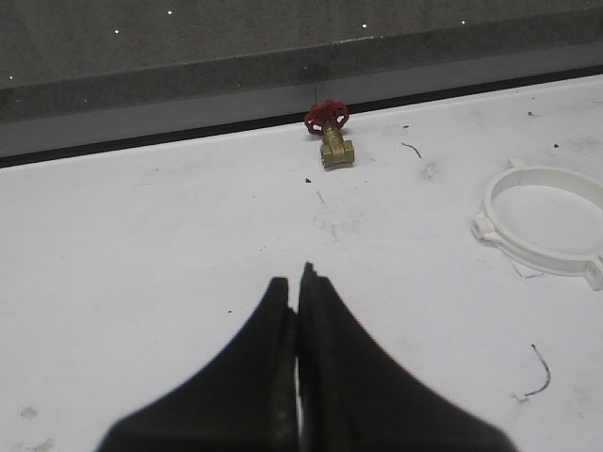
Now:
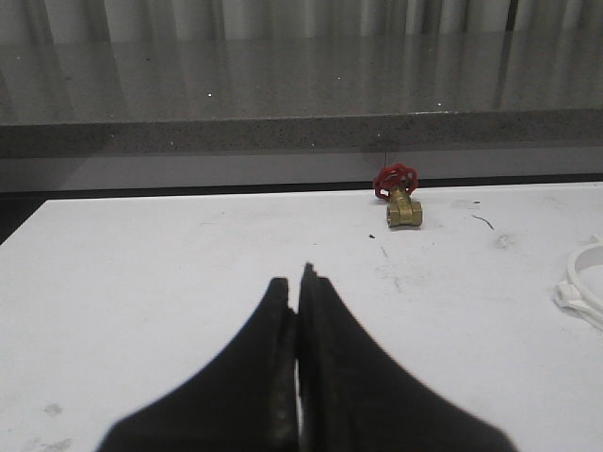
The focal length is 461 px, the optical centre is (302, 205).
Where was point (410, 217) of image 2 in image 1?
[342, 156]
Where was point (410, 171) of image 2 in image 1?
[340, 107]
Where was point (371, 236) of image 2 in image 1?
[307, 181]
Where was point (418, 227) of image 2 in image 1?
[351, 164]
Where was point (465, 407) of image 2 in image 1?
[395, 350]
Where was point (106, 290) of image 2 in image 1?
[52, 278]
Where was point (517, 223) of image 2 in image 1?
[443, 148]
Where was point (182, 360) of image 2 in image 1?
[141, 344]
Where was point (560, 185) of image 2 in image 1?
[484, 97]
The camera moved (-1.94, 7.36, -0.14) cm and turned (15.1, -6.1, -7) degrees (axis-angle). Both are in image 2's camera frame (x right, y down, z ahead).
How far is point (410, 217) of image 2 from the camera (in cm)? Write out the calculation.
Match in image 1: (342, 156)
Lens distortion: small
Corrected for the turn = (342, 156) rotated by (-15.1, 6.1, 7) degrees = (391, 287)
Disparity in y = 287 − 217 = 70 px
Pixels from centre = 287 − 205 = 82 px
Depth = (focal length × move down − pixels from centre × move ahead) ÷ disparity = (461 × 7.36 − 82 × (-0.14)) ÷ 70 = (3392.96 − (-11.48)) ÷ 70 = 3404.44 ÷ 70 = 48.6 cm
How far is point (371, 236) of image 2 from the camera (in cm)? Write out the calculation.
Match in image 1: (307, 181)
Lens distortion: small
Corrected for the turn = (307, 181) rotated by (-15.1, 6.1, 7) degrees = (353, 308)
Disparity in y = 308 − 236 = 72 px
Pixels from centre = 308 − 205 = 103 px
Depth = (focal length × move down − pixels from centre × move ahead) ÷ disparity = (461 × 7.36 − 103 × (-0.14)) ÷ 72 = (3392.96 − (-14.42)) ÷ 72 = 3407.38 ÷ 72 = 47.3 cm
